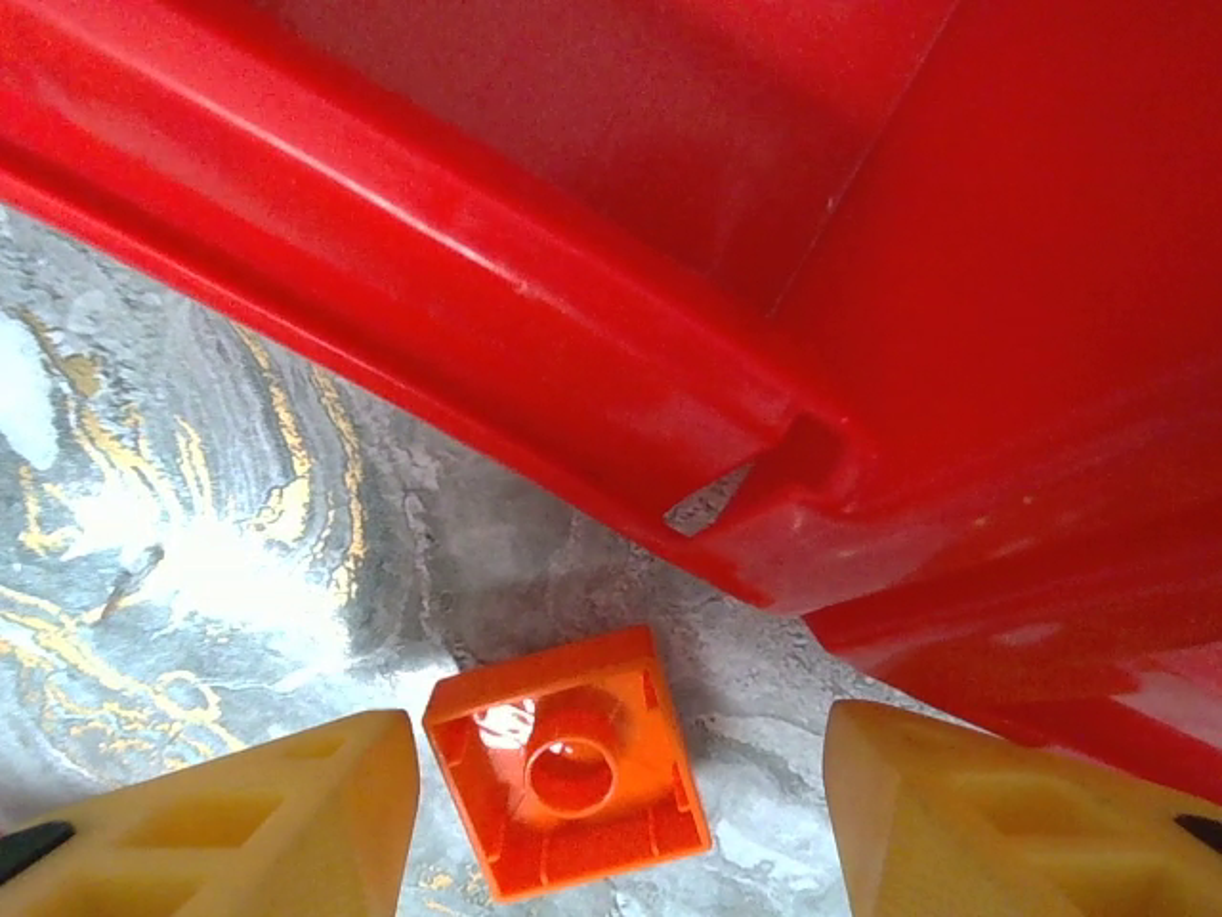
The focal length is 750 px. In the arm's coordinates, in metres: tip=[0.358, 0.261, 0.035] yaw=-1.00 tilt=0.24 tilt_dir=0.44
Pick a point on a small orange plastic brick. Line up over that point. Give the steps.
Small orange plastic brick: at (558, 744)
Spot straight below the gripper: (618, 696)
Error right in the image: about -0.009 m
Error up in the image: about -0.008 m
Image right, in the arm's axes = (cos(yaw), sin(yaw)) = (cos(-1.00), sin(-1.00)) = (0.540, -0.841)
Image up, in the arm's axes = (-sin(yaw), cos(yaw)) = (0.841, 0.540)
Move = error right * image right + error up * image up = -0.009 * (0.540, -0.841) + (-0.008) * (0.841, 0.540) = (-0.012, 0.003) m
New position = tip + move = (0.358, 0.261) + (-0.012, 0.003) = (0.346, 0.264) m
Distance to move = sqrt((-0.012)^2 + 0.003^2) = 0.012 m
Lined up to begin with (within 0.02 m)? 0.012 < 0.02, so yes
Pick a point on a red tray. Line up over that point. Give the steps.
Red tray: at (829, 291)
Spot straight below the gripper: (618, 696)
Error right in the image: about 0.023 m
Error up in the image: about 0.055 m
Image right, in the arm's axes = (cos(yaw), sin(yaw)) = (cos(-1.00), sin(-1.00)) = (0.540, -0.841)
Image up, in the arm's axes = (-sin(yaw), cos(yaw)) = (0.841, 0.540)
Move = error right * image right + error up * image up = 0.023 * (0.540, -0.841) + 0.055 * (0.841, 0.540) = (0.059, 0.010) m
New position = tip + move = (0.358, 0.261) + (0.059, 0.010) = (0.417, 0.271) m
Distance to move = sqrt(0.059^2 + 0.010^2) = 0.060 m
Lined up to begin with (within 0.02 m)? 0.060 >= 0.02, so no
